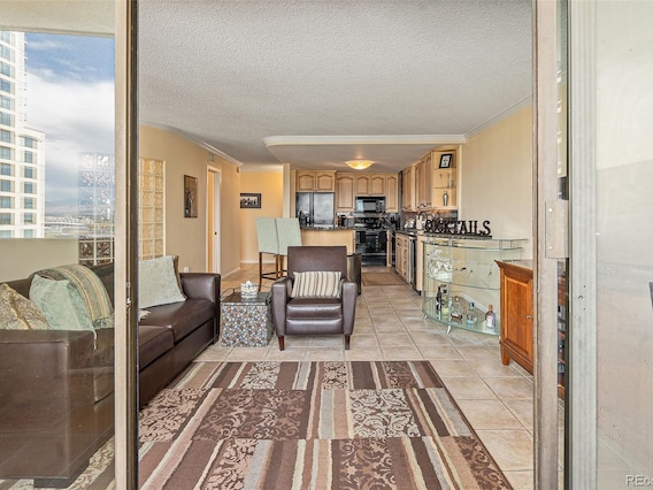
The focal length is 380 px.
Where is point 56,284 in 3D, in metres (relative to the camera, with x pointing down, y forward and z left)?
(0.15, 1.45, 1.01)

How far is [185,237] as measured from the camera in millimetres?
5996

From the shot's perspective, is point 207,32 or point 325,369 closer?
point 207,32

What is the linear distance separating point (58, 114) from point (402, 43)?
218cm

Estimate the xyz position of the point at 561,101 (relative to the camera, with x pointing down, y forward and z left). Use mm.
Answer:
(-389, 1030, -638)

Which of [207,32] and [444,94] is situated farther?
[444,94]

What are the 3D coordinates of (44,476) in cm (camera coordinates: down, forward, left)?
(92, 154, 112)

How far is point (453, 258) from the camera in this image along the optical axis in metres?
3.92

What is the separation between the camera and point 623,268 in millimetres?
1026

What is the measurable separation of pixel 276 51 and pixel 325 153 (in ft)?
12.8

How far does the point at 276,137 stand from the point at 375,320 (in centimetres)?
313

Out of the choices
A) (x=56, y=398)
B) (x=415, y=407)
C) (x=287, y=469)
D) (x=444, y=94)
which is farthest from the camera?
(x=444, y=94)

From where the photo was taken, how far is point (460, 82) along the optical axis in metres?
3.45

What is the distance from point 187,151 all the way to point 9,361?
16.2 ft

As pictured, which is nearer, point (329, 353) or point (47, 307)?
point (47, 307)

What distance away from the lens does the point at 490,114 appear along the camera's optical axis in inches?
177

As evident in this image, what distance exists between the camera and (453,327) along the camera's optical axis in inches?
167

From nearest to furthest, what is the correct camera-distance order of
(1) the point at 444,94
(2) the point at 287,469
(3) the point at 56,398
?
(3) the point at 56,398 < (2) the point at 287,469 < (1) the point at 444,94

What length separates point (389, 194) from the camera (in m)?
9.44

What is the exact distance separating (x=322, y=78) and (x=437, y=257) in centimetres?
220

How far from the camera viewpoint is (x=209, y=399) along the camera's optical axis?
2.64 meters

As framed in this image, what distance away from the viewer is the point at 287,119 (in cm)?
481

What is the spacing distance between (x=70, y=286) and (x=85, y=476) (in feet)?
2.22
